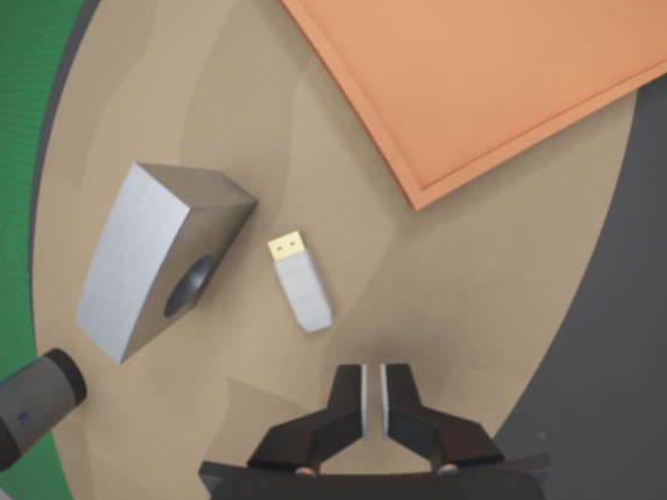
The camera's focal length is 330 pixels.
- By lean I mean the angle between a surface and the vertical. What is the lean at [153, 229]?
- 90 degrees
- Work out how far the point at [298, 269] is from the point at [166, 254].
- 63 millimetres
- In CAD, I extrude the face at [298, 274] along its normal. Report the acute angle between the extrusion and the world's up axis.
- 0 degrees
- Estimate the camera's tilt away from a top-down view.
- 11 degrees
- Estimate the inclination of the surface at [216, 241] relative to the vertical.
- 0 degrees
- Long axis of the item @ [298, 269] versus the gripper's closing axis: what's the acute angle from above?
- 71 degrees
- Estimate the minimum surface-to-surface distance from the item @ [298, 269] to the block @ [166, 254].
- 15 millimetres
